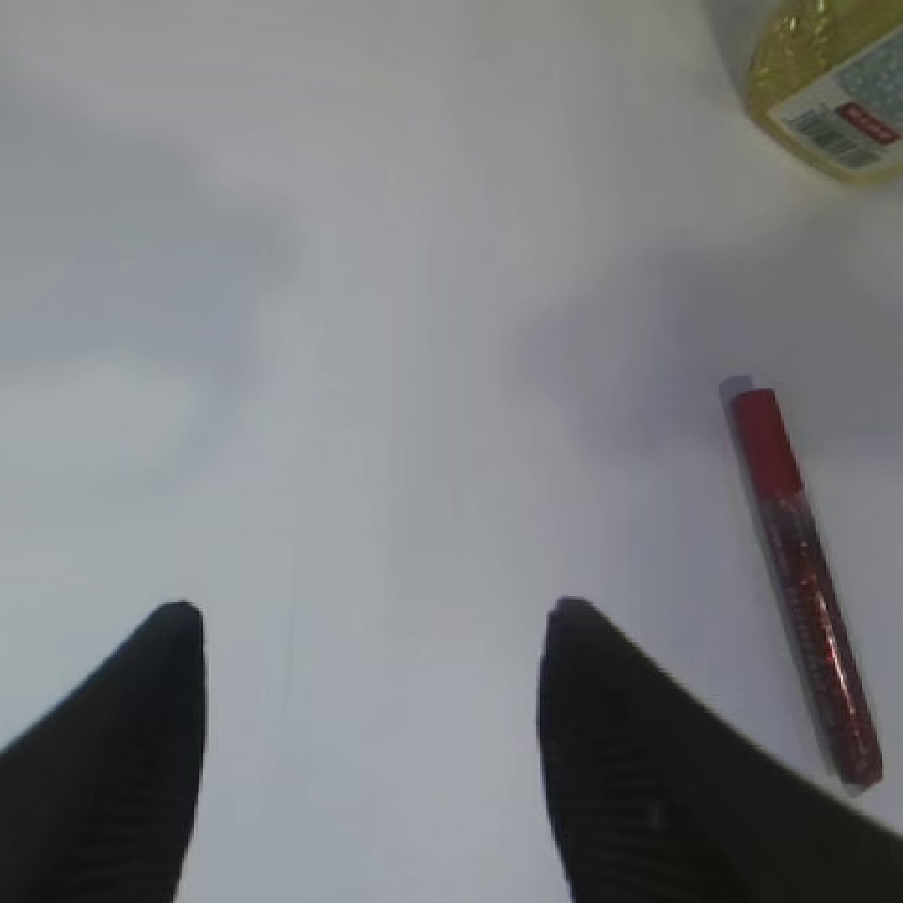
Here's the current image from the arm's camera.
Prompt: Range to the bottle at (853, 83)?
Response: 25.3 centimeters

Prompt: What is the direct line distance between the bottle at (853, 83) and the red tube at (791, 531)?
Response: 12.9 centimeters

